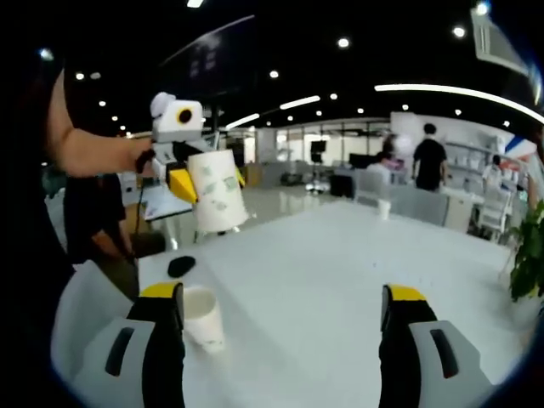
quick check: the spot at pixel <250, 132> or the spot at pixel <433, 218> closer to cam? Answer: The spot at pixel <433, 218>
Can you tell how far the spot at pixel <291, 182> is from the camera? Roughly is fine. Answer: 556 cm
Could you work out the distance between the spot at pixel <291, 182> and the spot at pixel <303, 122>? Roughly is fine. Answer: 209 cm
